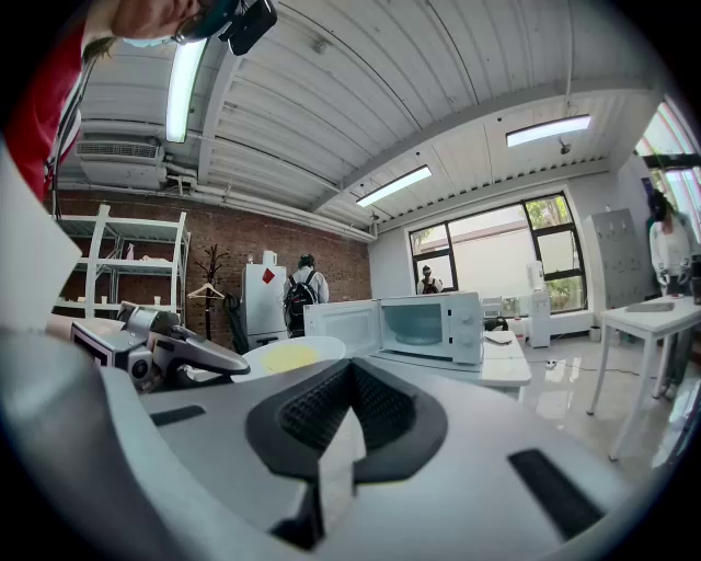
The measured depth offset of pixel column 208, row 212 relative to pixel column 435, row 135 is 0.52 meters.
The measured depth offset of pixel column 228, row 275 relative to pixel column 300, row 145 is 0.40 meters.
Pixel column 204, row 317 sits 1.60 meters from the camera.
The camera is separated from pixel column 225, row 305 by 1.78 meters.
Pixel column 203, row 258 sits 1.67 meters from the camera.
